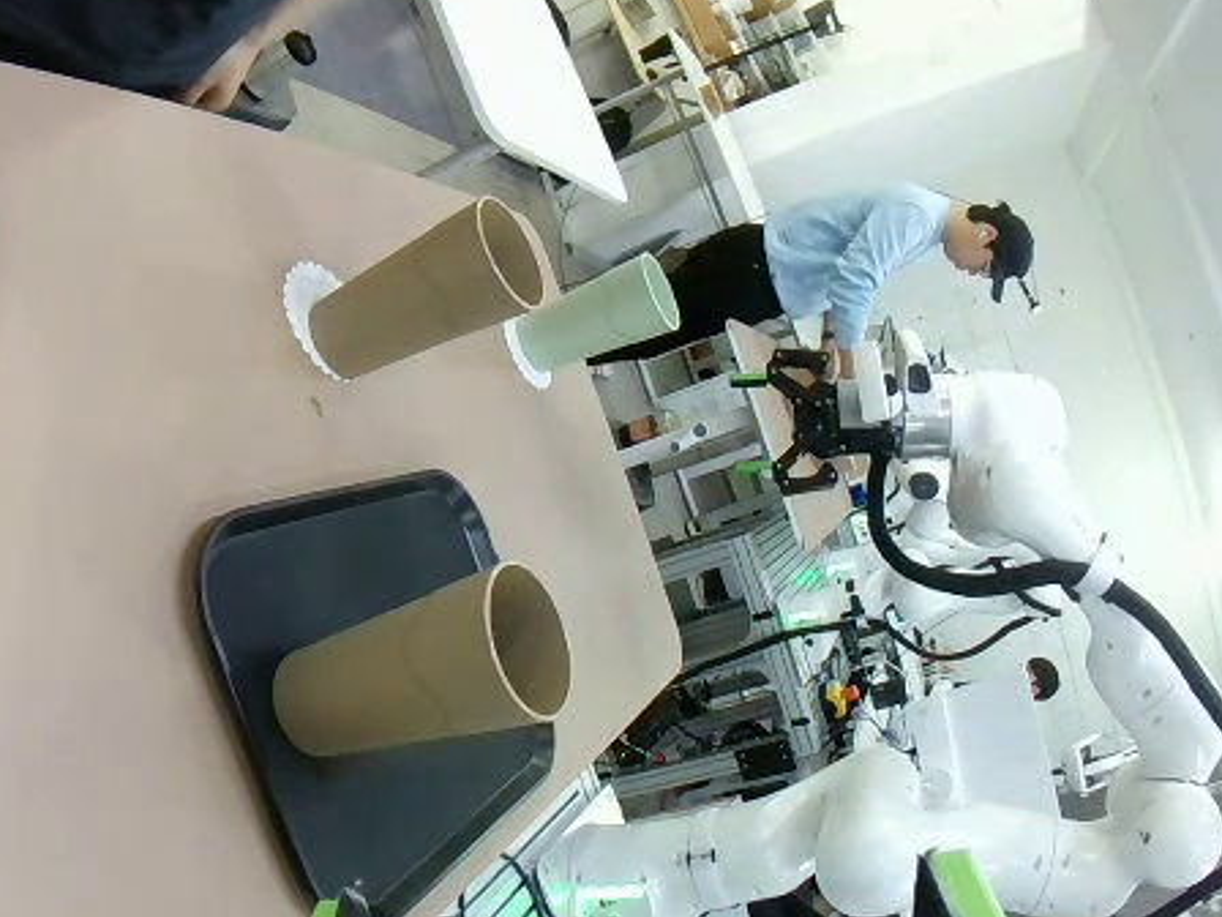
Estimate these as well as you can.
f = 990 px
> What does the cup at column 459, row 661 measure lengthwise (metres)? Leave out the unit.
0.172
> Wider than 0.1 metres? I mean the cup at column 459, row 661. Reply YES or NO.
NO
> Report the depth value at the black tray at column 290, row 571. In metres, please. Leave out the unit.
0.600
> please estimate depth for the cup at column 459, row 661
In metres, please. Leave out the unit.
0.488
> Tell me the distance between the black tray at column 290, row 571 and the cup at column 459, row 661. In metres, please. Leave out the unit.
0.171
